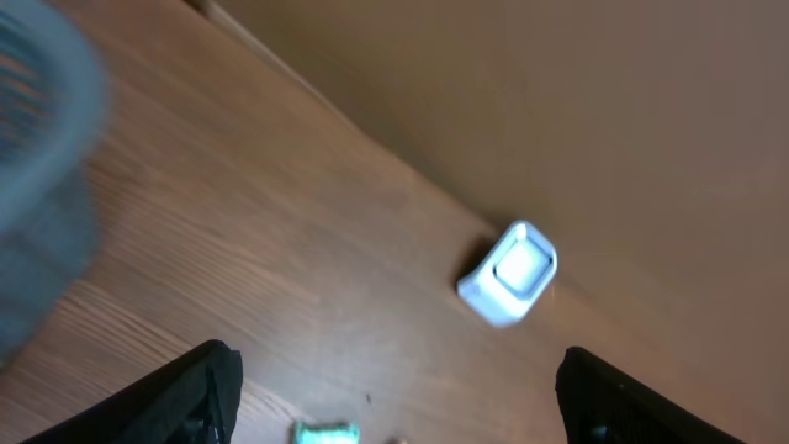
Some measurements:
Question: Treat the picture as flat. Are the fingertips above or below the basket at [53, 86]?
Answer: below

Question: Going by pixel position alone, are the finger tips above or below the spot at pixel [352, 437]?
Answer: above

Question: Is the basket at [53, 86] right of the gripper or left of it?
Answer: left

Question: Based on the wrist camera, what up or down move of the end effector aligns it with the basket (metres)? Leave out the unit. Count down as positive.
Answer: -0.044

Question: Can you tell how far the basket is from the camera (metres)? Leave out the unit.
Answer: 0.213

